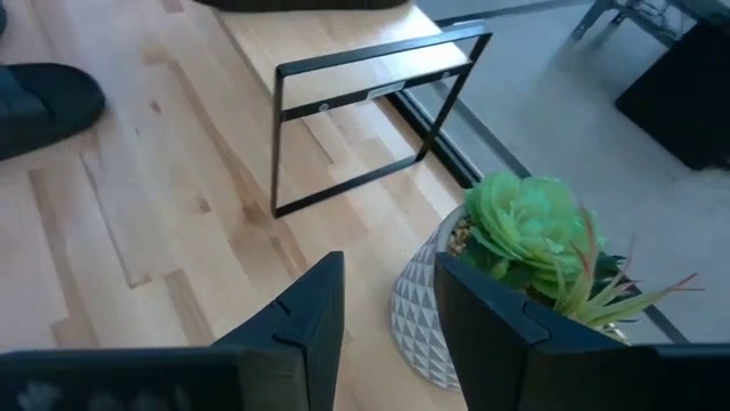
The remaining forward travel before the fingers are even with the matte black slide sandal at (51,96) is 0.290 m.
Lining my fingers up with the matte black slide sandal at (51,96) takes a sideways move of 0.326 m left.
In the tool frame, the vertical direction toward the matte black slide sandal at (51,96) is up.
